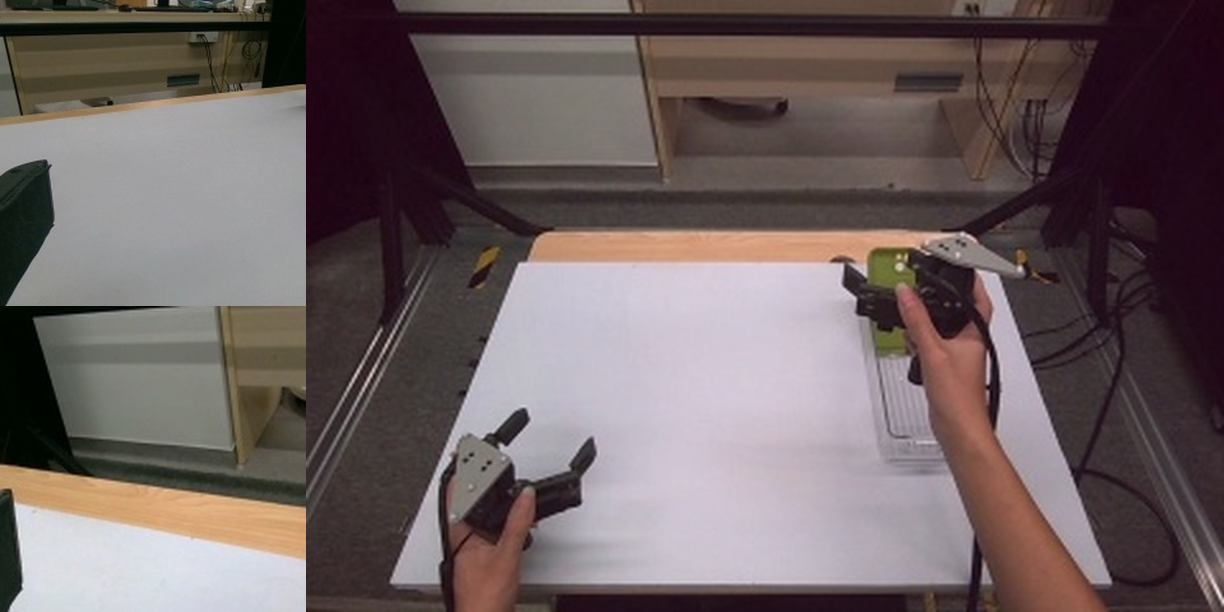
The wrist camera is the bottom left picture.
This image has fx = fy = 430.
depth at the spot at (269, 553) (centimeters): 39
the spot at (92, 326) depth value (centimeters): 161
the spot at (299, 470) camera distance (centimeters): 157
